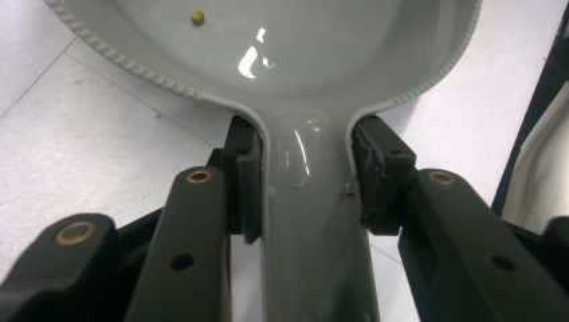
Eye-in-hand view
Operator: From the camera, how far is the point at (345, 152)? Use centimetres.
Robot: approximately 9.5 centimetres
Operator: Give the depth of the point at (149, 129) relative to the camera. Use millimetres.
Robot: approximately 115 millimetres
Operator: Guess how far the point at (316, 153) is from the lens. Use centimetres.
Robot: approximately 9.4 centimetres
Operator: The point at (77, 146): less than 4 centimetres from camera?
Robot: no
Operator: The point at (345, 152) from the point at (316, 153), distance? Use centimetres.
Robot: approximately 1.0 centimetres
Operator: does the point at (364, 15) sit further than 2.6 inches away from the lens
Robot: yes
